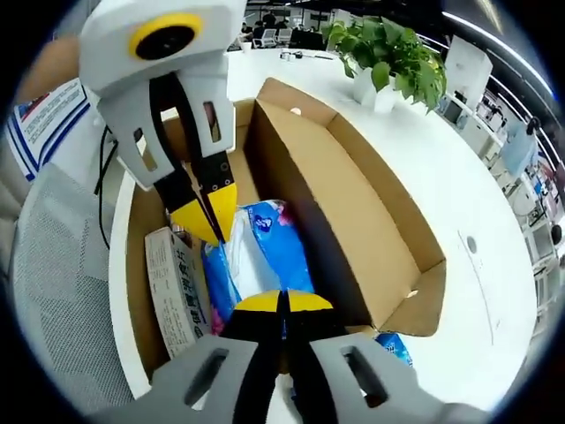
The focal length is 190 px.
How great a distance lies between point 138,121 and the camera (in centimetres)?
6.9

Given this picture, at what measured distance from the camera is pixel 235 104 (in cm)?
22.3

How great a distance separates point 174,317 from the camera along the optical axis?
0.335ft

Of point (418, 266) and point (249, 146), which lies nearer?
point (418, 266)

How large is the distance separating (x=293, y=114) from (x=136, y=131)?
0.780 ft

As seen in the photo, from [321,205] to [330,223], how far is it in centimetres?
1.6

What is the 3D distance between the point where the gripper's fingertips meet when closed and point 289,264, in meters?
0.021

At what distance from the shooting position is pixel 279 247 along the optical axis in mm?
150

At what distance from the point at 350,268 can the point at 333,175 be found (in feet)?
0.348

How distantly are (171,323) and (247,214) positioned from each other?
4.42 inches

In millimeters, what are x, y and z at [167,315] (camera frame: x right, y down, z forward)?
(-87, 80, 102)

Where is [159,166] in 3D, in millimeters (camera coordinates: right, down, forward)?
(-71, -24, 88)

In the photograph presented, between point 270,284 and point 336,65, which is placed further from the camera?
point 336,65

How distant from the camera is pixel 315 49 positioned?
111.8 cm

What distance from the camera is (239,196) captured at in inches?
9.35

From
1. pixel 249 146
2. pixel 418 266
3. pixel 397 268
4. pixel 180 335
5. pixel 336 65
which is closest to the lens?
pixel 180 335

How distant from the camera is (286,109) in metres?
0.262

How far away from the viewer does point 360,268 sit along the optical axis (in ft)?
0.374

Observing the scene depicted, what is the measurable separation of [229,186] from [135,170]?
0.203ft

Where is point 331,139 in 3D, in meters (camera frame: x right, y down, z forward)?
(0.078, -0.114, 0.283)

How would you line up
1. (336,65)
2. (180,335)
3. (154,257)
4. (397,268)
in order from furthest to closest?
(336,65), (397,268), (154,257), (180,335)

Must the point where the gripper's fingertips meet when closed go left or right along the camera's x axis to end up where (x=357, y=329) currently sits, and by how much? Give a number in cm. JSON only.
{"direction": "right", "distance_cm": 3.5}

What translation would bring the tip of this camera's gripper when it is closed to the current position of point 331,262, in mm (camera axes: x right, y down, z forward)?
(23, -17, -1)

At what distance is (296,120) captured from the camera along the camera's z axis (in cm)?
24.5

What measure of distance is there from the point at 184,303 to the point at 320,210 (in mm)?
125

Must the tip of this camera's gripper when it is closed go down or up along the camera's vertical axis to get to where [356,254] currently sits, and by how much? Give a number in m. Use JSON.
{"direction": "up", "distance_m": 0.023}

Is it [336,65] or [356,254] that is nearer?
[356,254]
